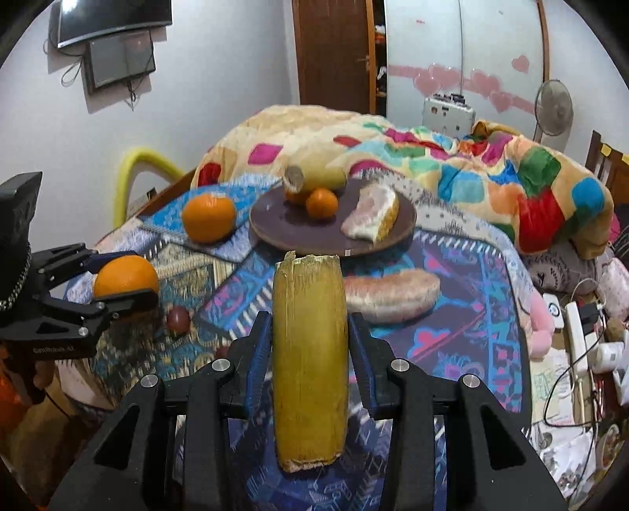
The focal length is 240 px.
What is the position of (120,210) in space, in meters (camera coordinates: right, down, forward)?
(-0.974, -0.263, 0.976)

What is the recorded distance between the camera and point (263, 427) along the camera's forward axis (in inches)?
4.67

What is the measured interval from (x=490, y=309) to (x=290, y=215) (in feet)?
0.79

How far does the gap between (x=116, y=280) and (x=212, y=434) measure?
157mm

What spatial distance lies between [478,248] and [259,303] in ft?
0.80

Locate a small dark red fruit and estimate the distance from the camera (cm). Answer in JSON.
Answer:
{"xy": [177, 318], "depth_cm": 17.1}

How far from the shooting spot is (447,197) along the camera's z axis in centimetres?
45.9

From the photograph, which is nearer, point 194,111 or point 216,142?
point 194,111

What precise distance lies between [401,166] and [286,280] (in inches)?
19.88

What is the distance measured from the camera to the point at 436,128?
1288 millimetres

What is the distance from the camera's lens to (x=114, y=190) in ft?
3.02

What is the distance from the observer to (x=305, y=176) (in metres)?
0.25

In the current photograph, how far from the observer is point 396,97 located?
5.039 feet

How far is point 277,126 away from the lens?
68.2cm

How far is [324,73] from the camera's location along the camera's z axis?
2043 millimetres

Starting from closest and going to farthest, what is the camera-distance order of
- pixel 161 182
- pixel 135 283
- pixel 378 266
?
pixel 135 283 < pixel 378 266 < pixel 161 182

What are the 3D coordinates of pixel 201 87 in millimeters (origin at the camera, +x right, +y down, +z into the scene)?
(-716, -1182, 1228)
